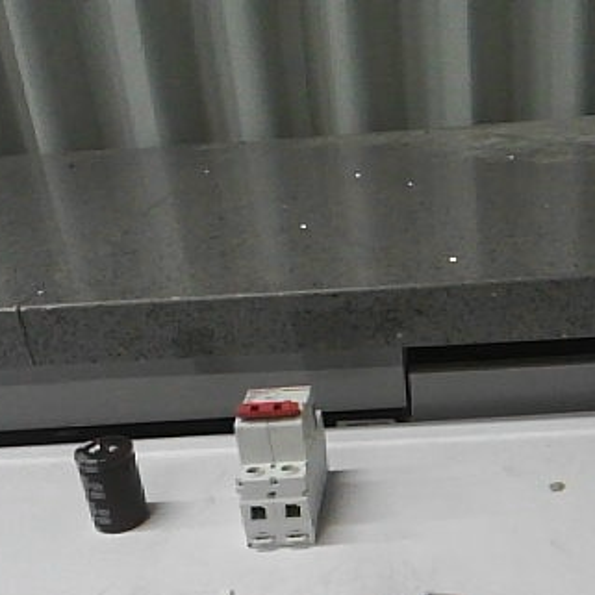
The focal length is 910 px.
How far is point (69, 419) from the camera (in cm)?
60.4
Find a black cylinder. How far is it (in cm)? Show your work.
Location: (112, 484)
Opposite edges: (100, 439), (124, 532)
Apparent size = sqrt((124 - 100)**2 + (532 - 439)**2) = 96 px
Real size ~ 5.3 cm
Depth = focal length * real size / apparent size = 910 * 5.3 / 96 = 50.2 cm
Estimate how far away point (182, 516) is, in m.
0.52
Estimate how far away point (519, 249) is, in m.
0.59
